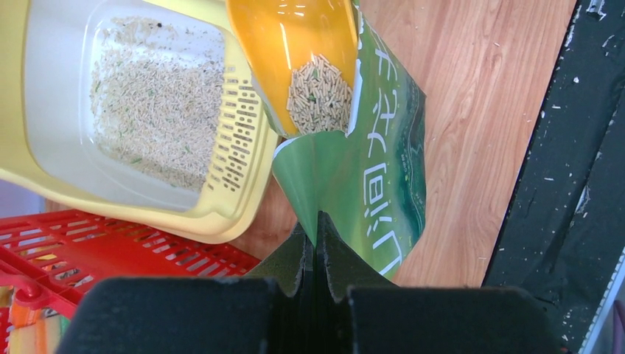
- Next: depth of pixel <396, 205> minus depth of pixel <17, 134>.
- About -0.184 m.
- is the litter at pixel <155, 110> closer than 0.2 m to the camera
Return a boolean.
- false
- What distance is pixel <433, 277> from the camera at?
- Maybe 0.406 m.
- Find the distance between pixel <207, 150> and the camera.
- About 0.449 m.
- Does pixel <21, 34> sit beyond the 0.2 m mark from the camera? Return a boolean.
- true
